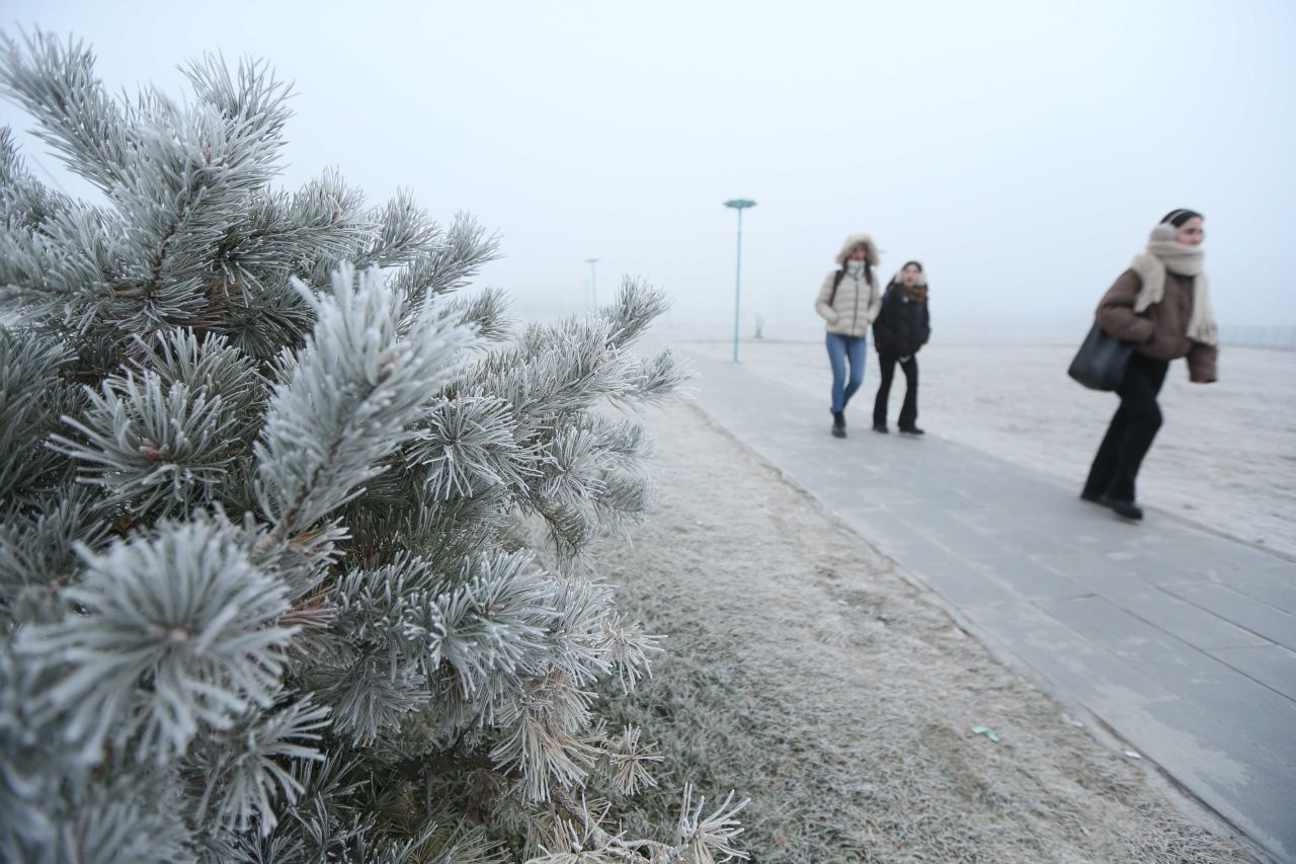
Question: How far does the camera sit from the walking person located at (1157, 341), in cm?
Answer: That's 436.9 centimetres.

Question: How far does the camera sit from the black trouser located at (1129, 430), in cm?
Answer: That's 454.4 centimetres.

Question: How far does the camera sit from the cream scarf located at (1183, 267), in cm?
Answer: That's 431.8 centimetres.

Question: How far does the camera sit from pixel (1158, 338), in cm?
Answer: That's 436.3 centimetres.

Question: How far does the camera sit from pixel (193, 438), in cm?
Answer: That's 154.3 centimetres.

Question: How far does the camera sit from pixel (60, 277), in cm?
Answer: That's 158.4 centimetres.

